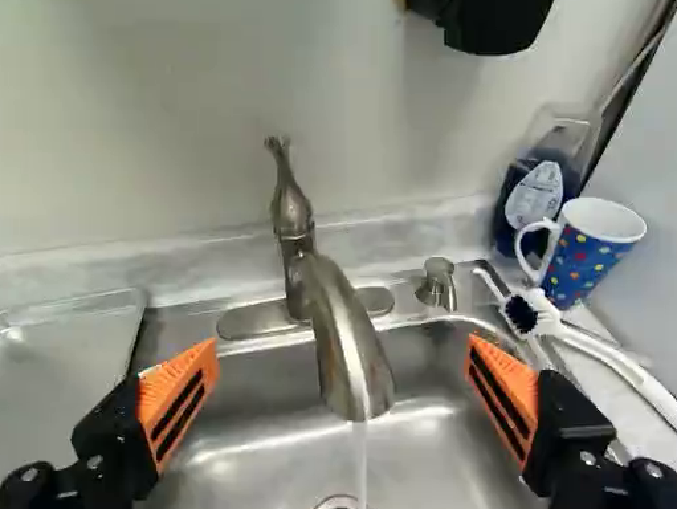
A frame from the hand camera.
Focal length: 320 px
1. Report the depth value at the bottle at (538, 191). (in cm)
42.2 cm
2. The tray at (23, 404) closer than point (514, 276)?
yes
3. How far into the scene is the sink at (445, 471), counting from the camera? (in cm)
47.2 cm
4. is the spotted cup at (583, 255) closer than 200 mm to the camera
no
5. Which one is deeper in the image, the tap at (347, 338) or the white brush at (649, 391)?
the white brush
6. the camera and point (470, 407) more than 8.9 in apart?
yes
